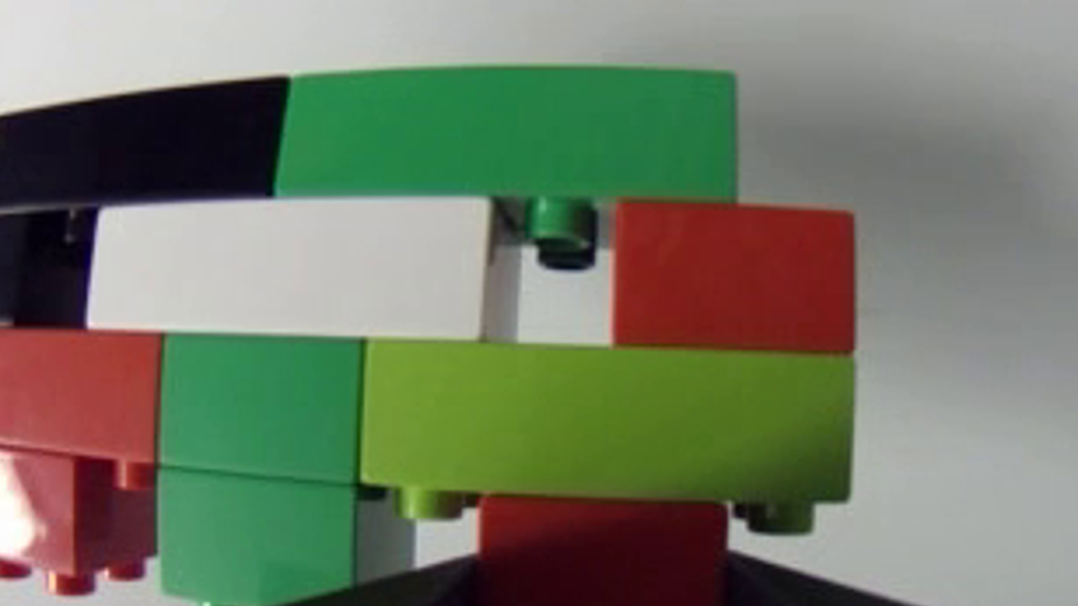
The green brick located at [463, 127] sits 0.104 meters from the camera.
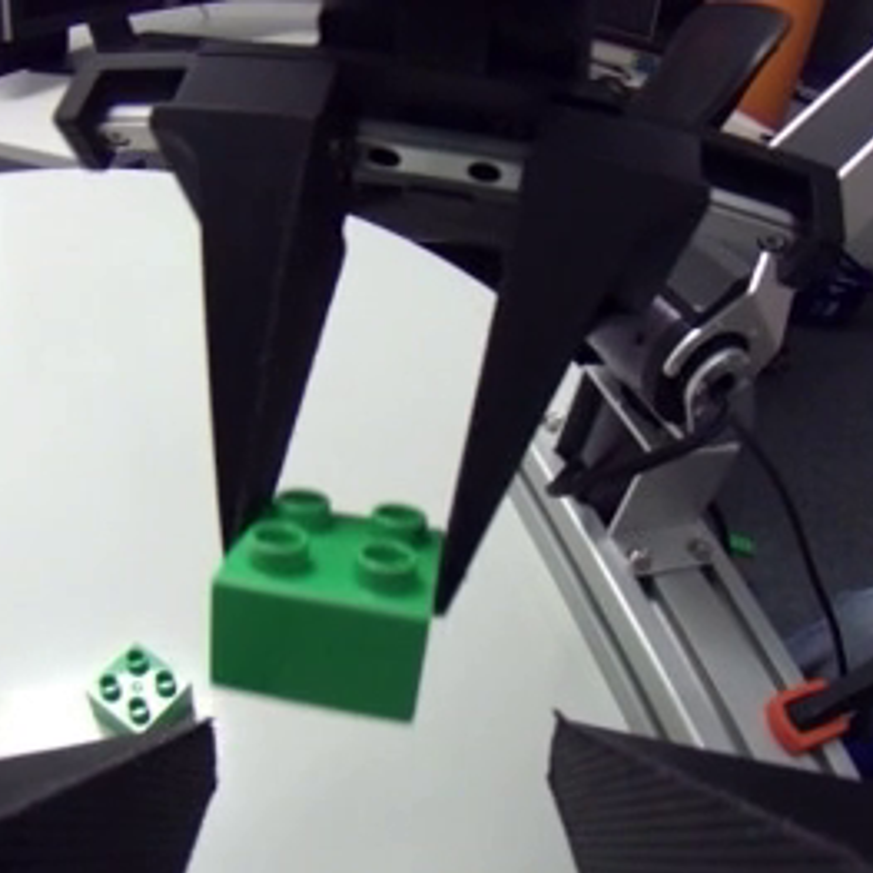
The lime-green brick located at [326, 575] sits 0.113 meters from the camera.
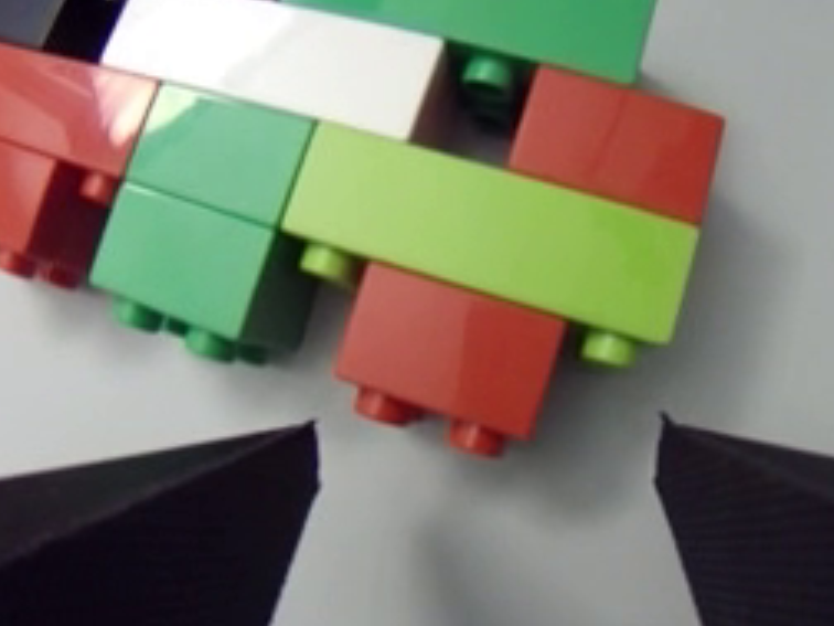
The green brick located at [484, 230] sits 0.113 meters from the camera.
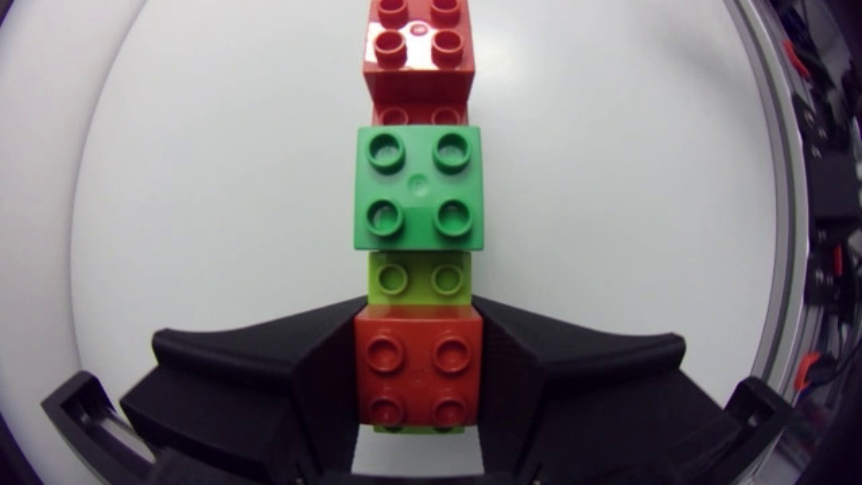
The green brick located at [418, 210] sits 0.076 meters from the camera.
